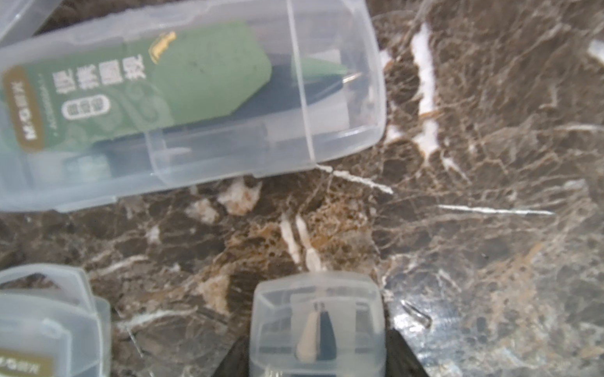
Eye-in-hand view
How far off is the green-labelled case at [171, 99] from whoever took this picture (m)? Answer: 0.07 m.
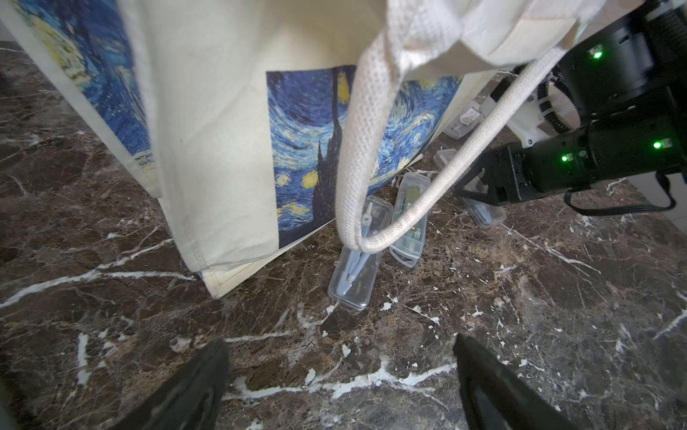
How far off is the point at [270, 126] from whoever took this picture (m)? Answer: 0.12 m.
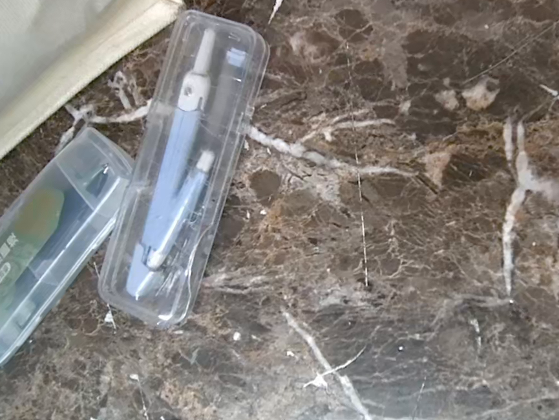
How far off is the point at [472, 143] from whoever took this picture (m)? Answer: 0.18 m.
